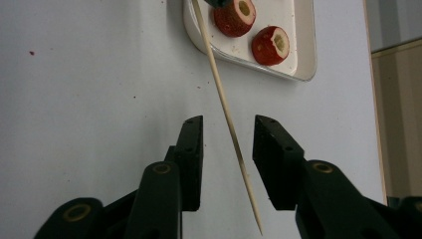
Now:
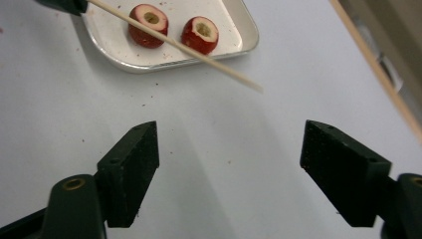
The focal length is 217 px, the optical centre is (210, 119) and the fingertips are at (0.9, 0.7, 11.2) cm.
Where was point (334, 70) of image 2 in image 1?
[352, 129]
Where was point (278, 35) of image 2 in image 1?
[324, 76]
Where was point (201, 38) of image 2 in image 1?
[275, 49]
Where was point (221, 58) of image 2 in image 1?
[280, 76]
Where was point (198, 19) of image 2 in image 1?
[279, 31]
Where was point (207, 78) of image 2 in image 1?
[258, 87]
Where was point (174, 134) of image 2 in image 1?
[213, 129]
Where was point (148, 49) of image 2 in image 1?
[223, 35]
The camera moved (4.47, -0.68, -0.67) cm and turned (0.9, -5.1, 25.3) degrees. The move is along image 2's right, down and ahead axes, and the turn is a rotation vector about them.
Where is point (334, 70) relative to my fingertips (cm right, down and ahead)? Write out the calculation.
Match in image 1: (352, 129)
Lens distortion: small
Without the rotation = (352, 129) rotated by (-0.9, 5.1, -25.3) degrees = (371, 63)
Shift in x = 371 − 334 = 37 px
Pixels from centre = 371 − 210 = 161 px
Depth = (focal length × move right − pixels from centre × move ahead) / shift = (217 × 4.47 − 161 × (-0.67)) / 37 = (969.99 − (-107.87)) / 37 = 1077.86 / 37 = 29.1 cm
Right of the camera ≈ 16.8 cm
Down from the camera ≈ -6.7 cm
Offset = (right, down, depth) − fingertips = (16.8, -6.7, 29.1) − (0.9, 0.7, 11.2) = (15.9, -7.4, 17.9) cm
Between the fingers? no
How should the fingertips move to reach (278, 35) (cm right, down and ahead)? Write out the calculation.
Match in image 1: (324, 76)
Lens distortion: small
Without the rotation = (324, 76) rotated by (-0.9, 5.1, -25.3) degrees = (318, 27)
Shift in x = 318 − 278 = 40 px
Pixels from centre = 318 − 210 = 108 px
Depth = (focal length × move right − pixels from centre × move ahead) / shift = (217 × 4.47 − 108 × (-0.67)) / 40 = (969.99 − (-72.36)) / 40 = 1042.35 / 40 = 26.1 cm
Right of the camera = (x − centre x) × depth / focal length = (278 − 210) × 26.1 / 217 = 8.2 cm
Down from the camera = (y − centre y) × depth / focal length = (35 − 119) × 26.1 / 217 = -10.1 cm
Offset = (right, down, depth) − fingertips = (8.2, -10.1, 26.1) − (0.9, 0.7, 11.2) = (7.3, -10.8, 14.9) cm
Between the fingers? no
